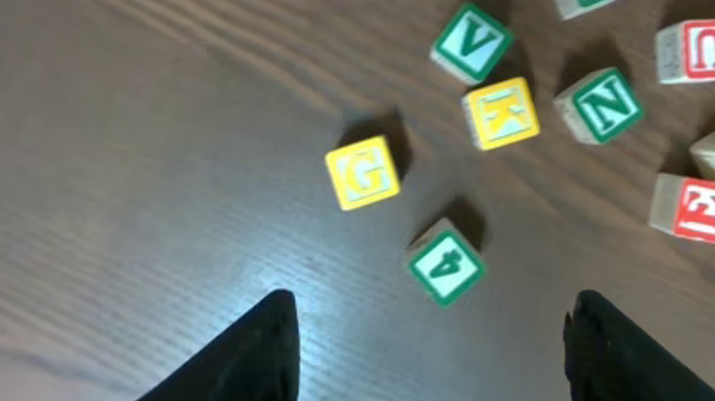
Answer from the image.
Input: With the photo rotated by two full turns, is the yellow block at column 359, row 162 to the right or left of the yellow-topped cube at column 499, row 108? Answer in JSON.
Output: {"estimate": "left"}
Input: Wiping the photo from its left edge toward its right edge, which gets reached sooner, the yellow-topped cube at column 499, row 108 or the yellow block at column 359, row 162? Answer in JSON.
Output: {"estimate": "the yellow block"}
